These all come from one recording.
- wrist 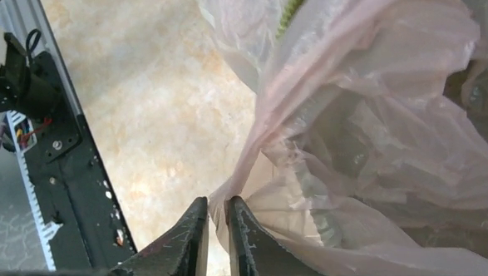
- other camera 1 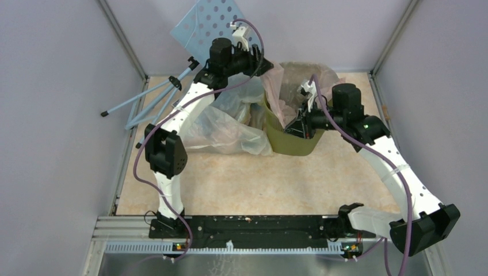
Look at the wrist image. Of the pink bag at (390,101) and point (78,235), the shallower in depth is the pink bag at (390,101).
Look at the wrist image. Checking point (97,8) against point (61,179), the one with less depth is point (61,179).
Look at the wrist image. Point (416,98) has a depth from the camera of 13.9 cm.
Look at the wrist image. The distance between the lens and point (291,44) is 12.6 cm.
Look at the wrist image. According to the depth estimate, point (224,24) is 33.0 cm from the camera.
